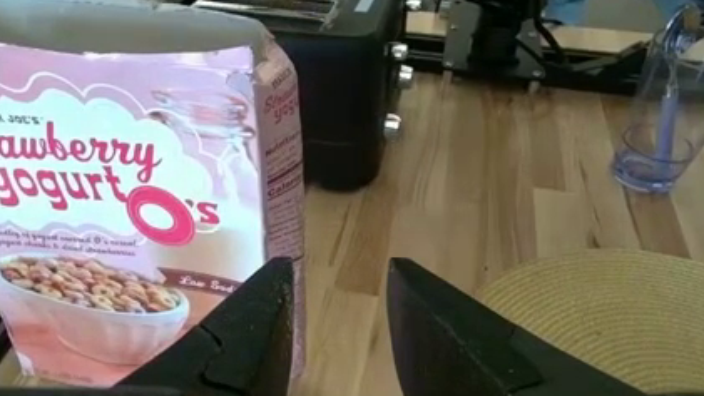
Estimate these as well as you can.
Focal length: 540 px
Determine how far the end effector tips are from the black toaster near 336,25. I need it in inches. 15.8 inches, roughly.
